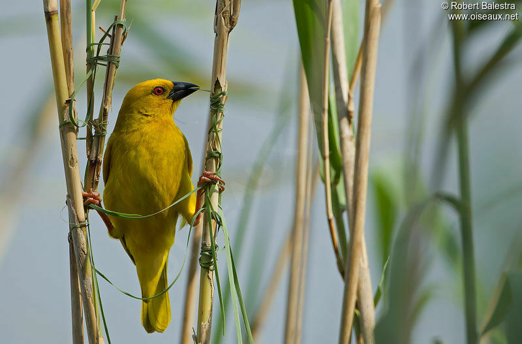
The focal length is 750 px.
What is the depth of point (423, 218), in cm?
34.4
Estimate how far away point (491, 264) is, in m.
0.334
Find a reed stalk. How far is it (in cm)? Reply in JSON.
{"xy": [282, 262], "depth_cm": 60.5}
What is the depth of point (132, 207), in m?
0.601
